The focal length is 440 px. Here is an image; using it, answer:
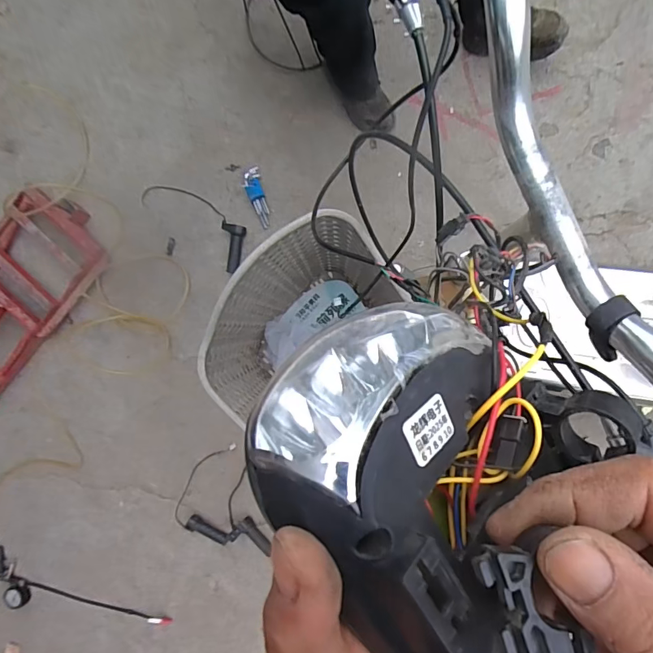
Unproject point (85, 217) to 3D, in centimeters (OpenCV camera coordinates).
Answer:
(-70.1, -30.6, 149.2)

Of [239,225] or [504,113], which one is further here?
[239,225]

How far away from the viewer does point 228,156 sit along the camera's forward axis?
1.408 metres

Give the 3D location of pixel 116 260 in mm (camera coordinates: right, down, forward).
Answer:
(-606, -178, 1459)

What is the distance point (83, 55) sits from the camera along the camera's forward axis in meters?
1.571

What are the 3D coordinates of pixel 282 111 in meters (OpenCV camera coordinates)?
(-0.104, -0.593, 1.363)

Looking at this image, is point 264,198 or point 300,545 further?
point 264,198

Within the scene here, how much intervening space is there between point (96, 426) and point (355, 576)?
1.506 meters

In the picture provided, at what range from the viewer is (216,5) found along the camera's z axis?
1.411 meters

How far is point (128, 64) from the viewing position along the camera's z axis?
1532mm

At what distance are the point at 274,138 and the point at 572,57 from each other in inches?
32.58

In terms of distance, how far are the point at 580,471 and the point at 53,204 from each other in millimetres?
1686

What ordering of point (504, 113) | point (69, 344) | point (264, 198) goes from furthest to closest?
point (69, 344) > point (264, 198) > point (504, 113)

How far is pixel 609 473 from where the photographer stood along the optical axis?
0.114 m

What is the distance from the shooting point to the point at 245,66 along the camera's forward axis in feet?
4.572

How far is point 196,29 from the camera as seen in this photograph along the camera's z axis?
1445 mm

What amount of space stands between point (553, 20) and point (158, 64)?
1.103m

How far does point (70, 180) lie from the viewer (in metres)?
1.503

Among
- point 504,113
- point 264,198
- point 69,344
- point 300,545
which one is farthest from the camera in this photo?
point 69,344

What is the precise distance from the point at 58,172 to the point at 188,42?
0.546 meters

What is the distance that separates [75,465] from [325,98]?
1.309m

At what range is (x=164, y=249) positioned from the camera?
56.27 inches

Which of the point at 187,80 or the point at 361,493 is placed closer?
the point at 361,493
